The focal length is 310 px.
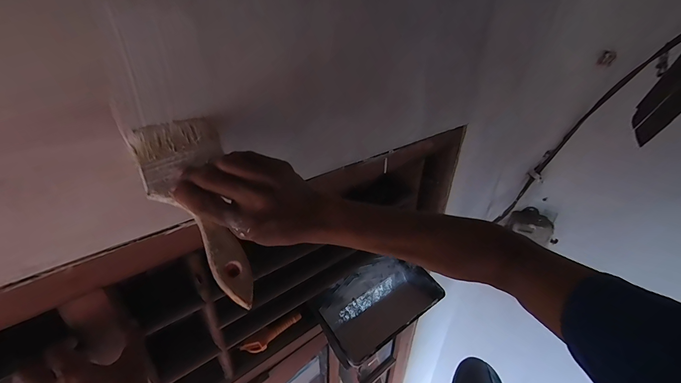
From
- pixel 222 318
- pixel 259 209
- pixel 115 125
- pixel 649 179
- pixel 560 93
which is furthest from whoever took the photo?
pixel 649 179

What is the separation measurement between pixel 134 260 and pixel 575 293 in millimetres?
438

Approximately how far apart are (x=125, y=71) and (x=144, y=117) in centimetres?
4.1

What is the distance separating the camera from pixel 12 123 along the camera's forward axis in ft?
0.766

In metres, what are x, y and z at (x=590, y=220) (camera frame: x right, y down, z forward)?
(0.807, 0.095, 1.004)

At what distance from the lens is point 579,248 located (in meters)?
1.082

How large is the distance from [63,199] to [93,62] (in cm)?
12.1

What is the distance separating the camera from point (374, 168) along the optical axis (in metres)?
0.553

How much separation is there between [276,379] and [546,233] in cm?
84.9

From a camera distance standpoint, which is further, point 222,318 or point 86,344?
point 222,318

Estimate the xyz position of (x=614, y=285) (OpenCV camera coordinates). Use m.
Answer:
(0.232, 0.079, 0.263)

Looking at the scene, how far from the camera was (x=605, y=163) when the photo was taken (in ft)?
2.867

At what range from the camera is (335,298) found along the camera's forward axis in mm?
683

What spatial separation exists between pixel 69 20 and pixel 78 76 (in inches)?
1.56

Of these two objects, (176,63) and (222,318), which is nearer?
(176,63)

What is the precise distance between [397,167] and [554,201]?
0.687 metres

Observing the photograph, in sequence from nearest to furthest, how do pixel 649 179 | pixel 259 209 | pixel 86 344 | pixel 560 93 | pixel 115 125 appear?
pixel 259 209 → pixel 115 125 → pixel 86 344 → pixel 560 93 → pixel 649 179

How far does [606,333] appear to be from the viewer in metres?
0.250

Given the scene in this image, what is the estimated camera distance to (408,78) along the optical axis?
18.93 inches

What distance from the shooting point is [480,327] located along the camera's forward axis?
1537mm

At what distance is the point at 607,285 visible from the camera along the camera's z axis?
0.266m

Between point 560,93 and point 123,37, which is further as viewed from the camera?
point 560,93

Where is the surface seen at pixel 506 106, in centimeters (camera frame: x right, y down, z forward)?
(45.5, -23.2, 85.7)
